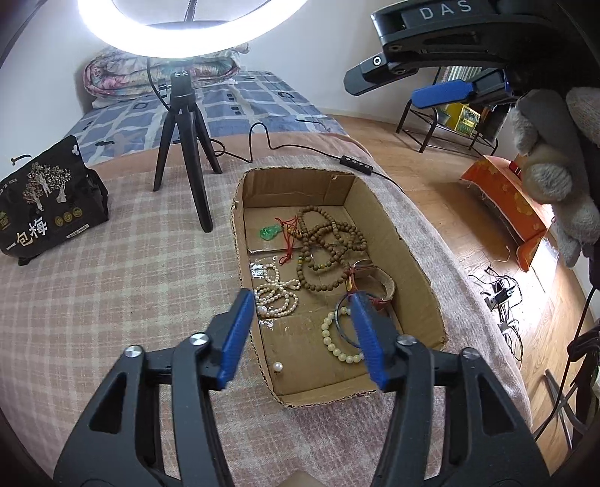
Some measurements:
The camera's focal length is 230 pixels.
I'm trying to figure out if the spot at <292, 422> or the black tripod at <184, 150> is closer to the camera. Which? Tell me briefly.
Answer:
Pretty sure it's the spot at <292, 422>.
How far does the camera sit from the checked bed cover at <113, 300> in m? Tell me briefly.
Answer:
Its depth is about 0.192 metres.
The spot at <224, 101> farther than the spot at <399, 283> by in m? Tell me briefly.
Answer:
I'd say 0.433 metres.
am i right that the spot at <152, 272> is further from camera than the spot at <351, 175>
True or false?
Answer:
false
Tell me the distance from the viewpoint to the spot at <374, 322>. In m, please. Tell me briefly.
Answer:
Somewhere near 0.088 metres.
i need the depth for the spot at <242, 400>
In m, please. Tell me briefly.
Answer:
Maybe 0.166 metres.
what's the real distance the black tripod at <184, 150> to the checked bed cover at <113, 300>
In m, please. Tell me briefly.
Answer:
It's about 0.199 metres.
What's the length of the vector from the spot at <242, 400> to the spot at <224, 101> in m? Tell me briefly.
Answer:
Somewhere around 0.835 metres.
